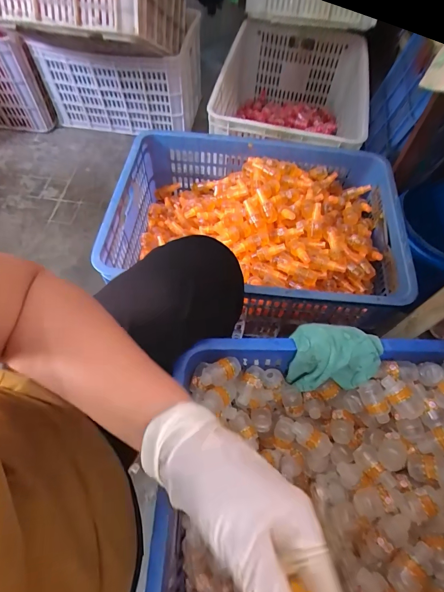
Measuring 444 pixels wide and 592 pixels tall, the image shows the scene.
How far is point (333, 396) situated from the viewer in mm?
487

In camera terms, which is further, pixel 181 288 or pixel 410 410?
pixel 181 288

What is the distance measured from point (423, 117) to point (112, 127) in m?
1.030

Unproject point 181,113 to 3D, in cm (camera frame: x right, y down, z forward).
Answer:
(-14.5, -65.5, 118.8)

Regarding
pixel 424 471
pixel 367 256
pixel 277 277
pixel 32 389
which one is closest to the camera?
pixel 32 389

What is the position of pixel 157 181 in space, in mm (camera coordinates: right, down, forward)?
(-180, -320, 926)

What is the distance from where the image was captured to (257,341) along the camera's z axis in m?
0.453

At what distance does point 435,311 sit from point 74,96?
1288 mm

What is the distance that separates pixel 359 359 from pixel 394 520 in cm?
18.6

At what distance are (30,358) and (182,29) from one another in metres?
1.356

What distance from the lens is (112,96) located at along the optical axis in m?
1.126

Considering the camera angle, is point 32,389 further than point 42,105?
No

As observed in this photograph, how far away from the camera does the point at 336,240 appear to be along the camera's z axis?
0.687 metres

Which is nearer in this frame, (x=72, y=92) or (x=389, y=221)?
(x=389, y=221)

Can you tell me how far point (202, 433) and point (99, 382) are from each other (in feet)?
0.312

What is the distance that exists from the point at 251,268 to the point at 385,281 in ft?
0.939

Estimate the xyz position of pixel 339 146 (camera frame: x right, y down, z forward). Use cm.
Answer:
(29.6, -37.5, 83.1)

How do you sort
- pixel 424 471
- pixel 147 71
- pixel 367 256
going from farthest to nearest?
pixel 147 71, pixel 367 256, pixel 424 471

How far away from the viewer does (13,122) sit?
3.934 ft

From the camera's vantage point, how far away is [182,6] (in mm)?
1201

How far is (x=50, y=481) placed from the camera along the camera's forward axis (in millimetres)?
276

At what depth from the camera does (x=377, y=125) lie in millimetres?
1064

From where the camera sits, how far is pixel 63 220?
3.439 feet
